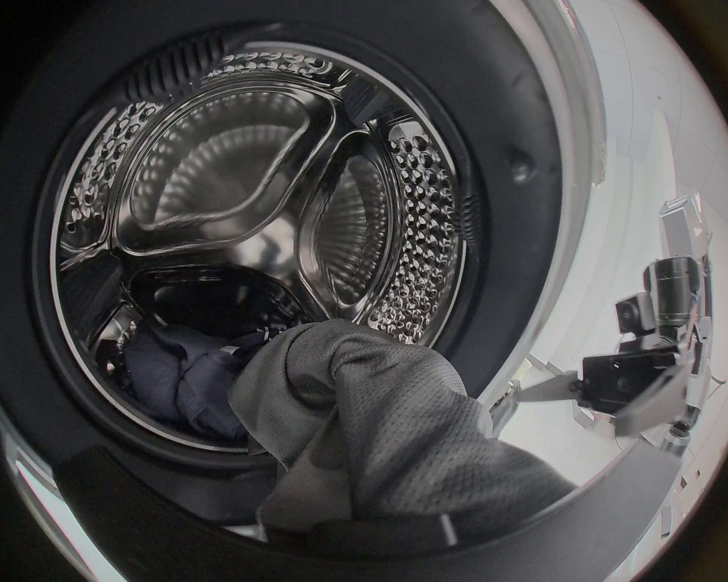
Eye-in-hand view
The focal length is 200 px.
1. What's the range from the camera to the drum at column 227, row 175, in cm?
20.7 cm or so.
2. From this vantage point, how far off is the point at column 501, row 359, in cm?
The point at column 501, row 359 sits about 14.1 cm away.
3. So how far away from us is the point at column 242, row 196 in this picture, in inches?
Maybe 8.7 in.
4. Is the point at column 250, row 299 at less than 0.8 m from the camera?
Yep
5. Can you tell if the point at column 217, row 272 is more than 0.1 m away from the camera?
Yep
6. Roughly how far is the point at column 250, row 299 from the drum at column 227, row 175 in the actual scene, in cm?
Close to 22.8 cm.
